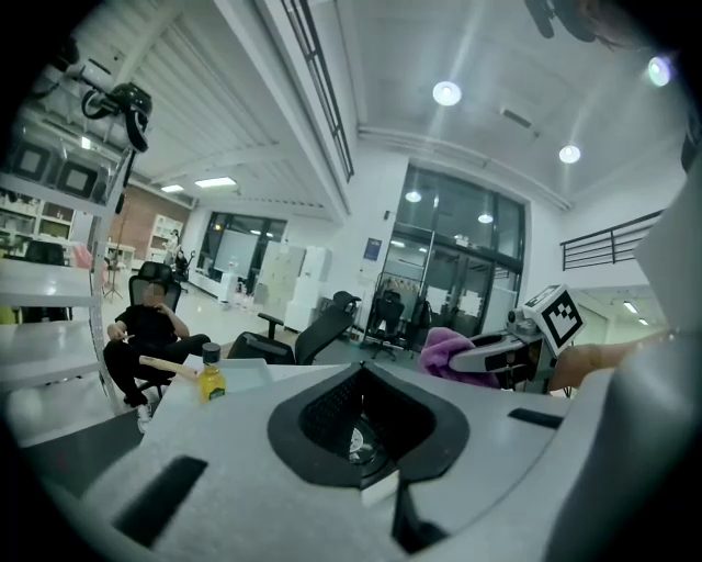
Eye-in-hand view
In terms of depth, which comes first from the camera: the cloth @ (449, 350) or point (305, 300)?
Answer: The cloth @ (449, 350)
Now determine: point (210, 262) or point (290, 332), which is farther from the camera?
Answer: Point (210, 262)
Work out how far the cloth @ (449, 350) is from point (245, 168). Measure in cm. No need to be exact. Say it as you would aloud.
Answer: Three hundred sixty-six centimetres
